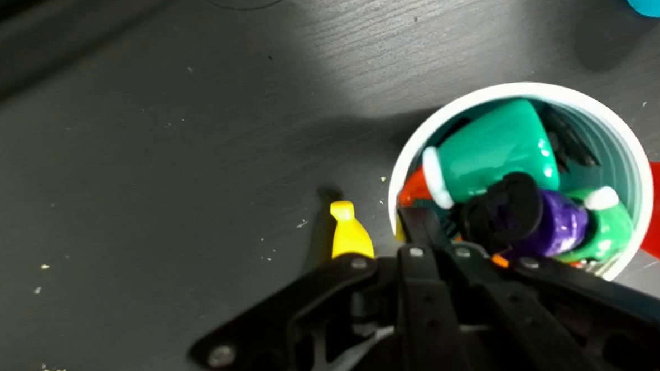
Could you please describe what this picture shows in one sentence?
A black robotic gripper is above a dark table, next to a small yellow object and a round white-rimmed container filled with colorful items.
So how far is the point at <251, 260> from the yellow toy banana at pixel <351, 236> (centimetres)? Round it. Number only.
7
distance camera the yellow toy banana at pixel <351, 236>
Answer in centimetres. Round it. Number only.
27
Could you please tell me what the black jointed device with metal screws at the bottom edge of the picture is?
A robotic gripper
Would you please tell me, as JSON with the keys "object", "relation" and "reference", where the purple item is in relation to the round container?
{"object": "purple item", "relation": "in", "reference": "round container"}
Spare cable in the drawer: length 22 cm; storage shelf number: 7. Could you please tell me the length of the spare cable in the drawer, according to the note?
22 cm
